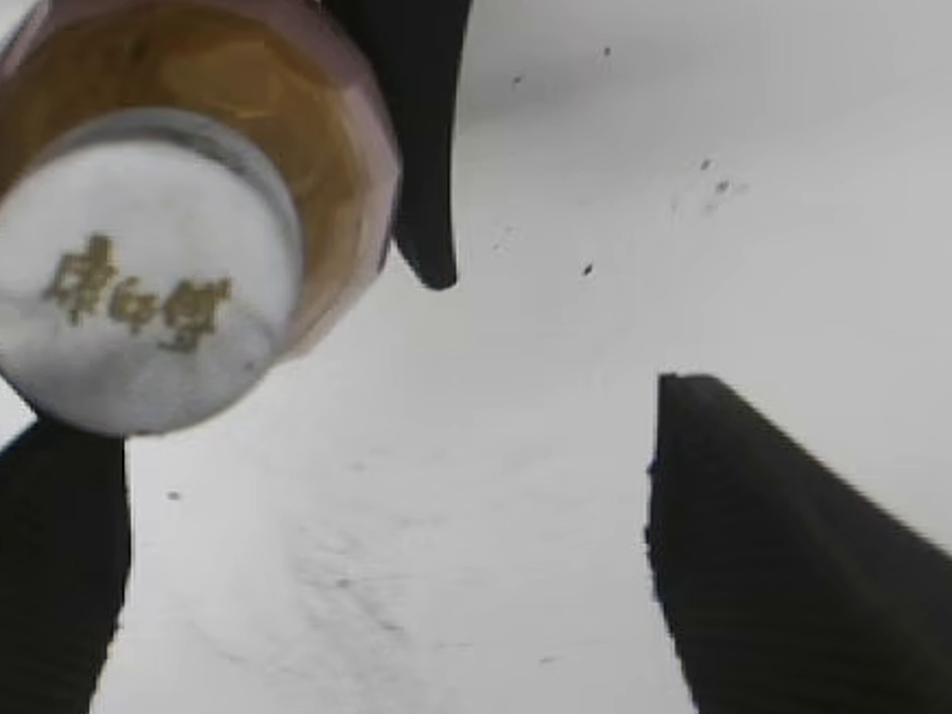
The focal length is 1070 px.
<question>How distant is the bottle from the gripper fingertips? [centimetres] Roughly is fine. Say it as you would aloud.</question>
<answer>Four centimetres</answer>
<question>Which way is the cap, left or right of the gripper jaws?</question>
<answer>Left</answer>
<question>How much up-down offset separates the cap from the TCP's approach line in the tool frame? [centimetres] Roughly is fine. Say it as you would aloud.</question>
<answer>Up: three centimetres</answer>
